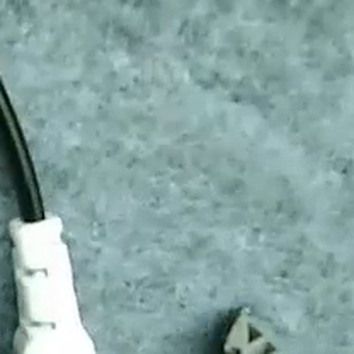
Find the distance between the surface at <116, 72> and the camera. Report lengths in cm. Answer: 10.8
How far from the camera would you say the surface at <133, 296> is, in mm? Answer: 118
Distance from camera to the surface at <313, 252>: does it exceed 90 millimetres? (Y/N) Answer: Y
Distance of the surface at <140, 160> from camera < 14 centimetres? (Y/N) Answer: Y
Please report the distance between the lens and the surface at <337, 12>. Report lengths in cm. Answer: 11.2
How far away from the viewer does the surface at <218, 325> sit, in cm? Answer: 12.2
